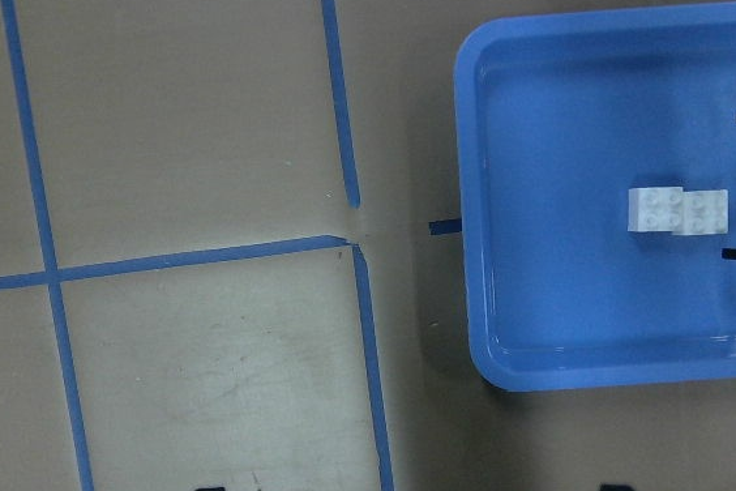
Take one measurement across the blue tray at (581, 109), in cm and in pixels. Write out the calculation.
Real size: about 26.4 cm
Edges: (616, 11), (638, 381)
Size in the image = sqrt((638 - 616)^2 + (381 - 11)^2) = 371 px
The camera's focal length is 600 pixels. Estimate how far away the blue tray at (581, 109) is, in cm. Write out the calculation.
Distance from the camera = focal length * real size / size in the image = 600 * 26.4 / 371 = 42.7 cm
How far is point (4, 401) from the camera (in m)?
0.485
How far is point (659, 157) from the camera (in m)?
0.457
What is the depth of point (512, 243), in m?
0.465
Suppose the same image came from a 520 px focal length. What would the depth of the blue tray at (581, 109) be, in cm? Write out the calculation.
Distance from the camera = focal length * real size / size in the image = 520 * 26.4 / 371 = 37.0 cm
